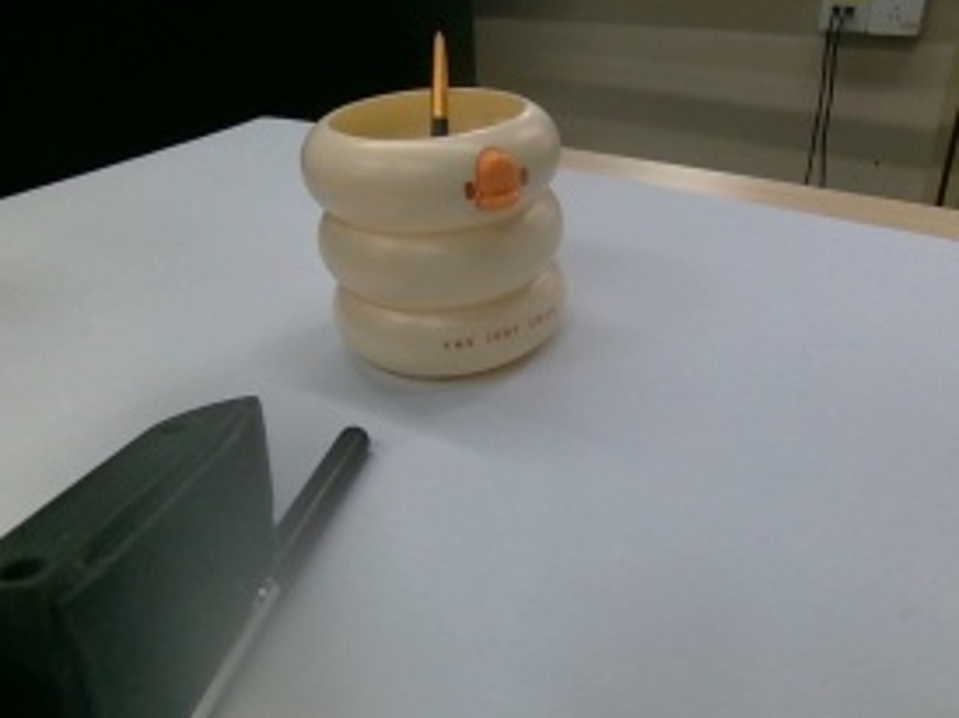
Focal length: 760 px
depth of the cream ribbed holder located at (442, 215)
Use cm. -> 27.2 cm
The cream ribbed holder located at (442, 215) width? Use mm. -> 96 mm
